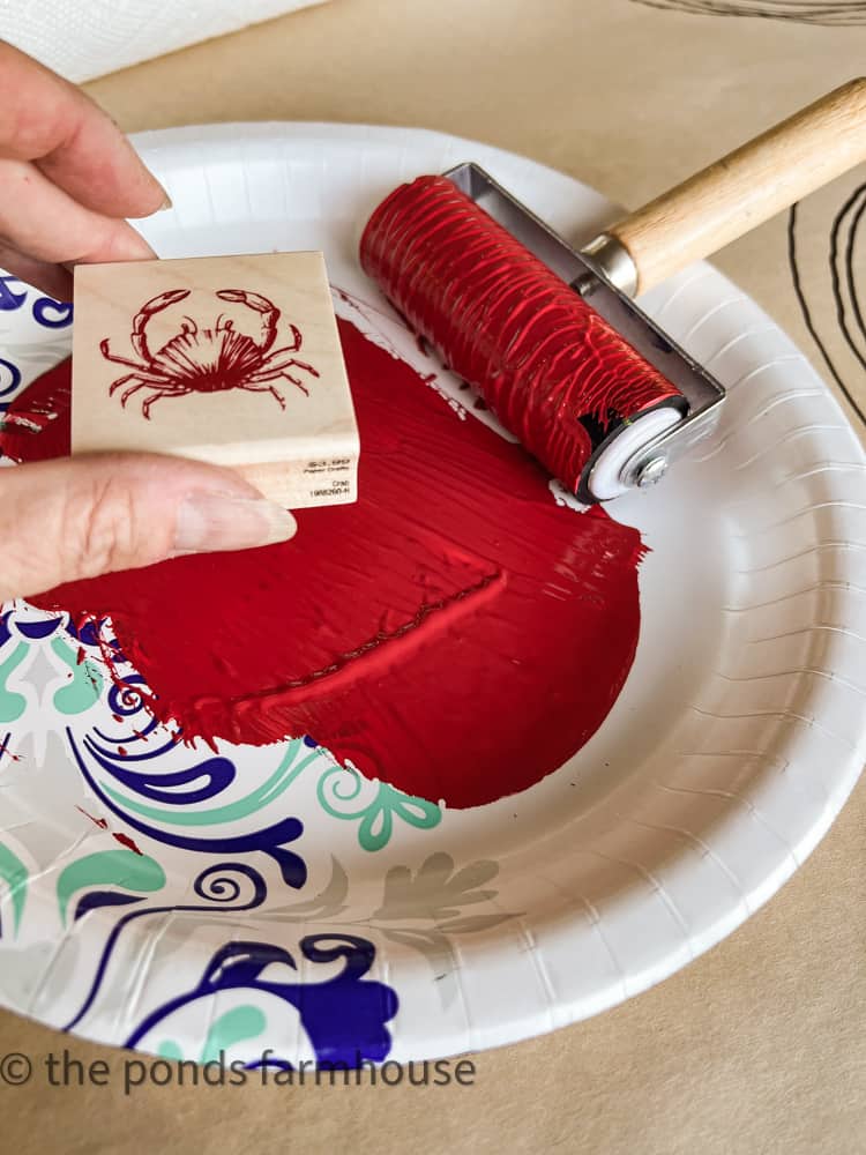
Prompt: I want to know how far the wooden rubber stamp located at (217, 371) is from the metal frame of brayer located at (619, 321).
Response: It's about 110 mm.

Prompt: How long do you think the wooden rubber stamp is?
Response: It comes to about 63 mm.

